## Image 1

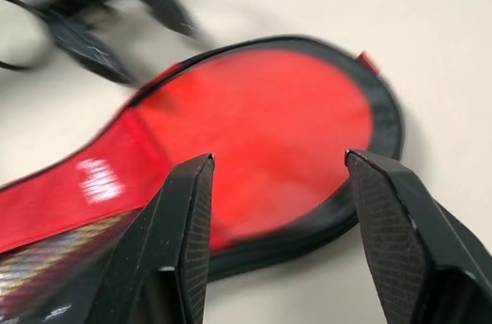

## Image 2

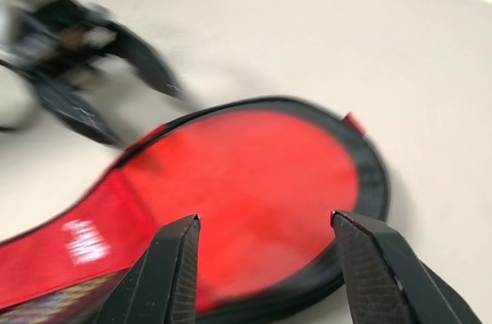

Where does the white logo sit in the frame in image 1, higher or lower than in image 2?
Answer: higher
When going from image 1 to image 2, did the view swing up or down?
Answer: up
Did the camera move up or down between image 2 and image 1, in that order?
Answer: down
